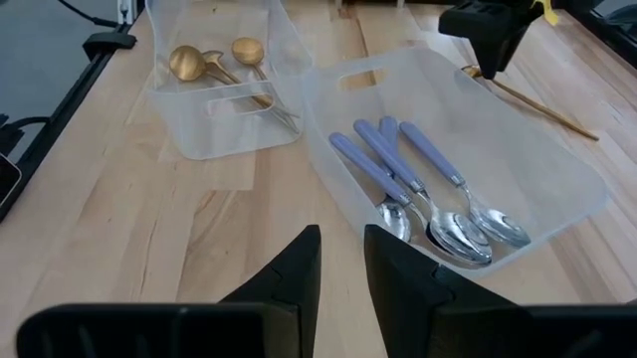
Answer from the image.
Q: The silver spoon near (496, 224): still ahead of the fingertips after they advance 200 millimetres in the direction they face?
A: No
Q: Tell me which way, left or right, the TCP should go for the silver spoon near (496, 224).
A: I'm going with right.
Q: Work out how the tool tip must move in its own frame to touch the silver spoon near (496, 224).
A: You'd move 137 millimetres to the right, 71 millimetres down and 140 millimetres forward.
